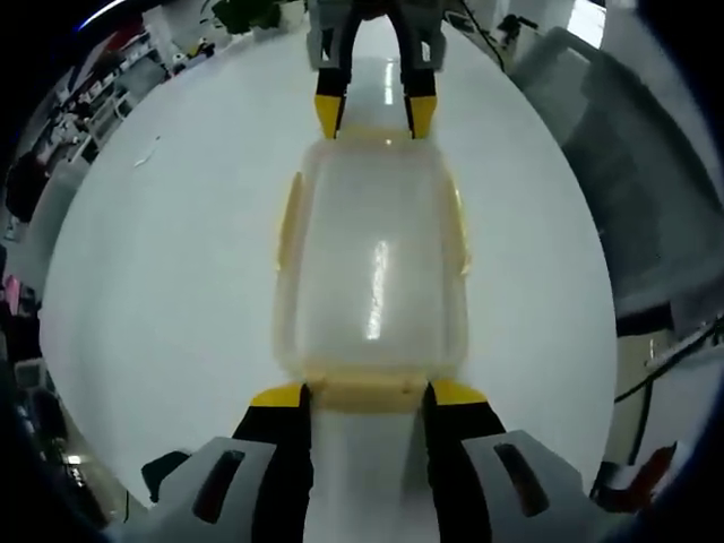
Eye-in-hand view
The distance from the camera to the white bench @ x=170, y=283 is 5.8 inches.
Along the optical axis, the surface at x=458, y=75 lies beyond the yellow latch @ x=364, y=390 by 5.2 inches.
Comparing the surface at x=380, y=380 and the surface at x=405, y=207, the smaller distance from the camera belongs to the surface at x=380, y=380.
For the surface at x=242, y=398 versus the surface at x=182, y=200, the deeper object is the surface at x=182, y=200.
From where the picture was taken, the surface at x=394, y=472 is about 4.1 inches away.
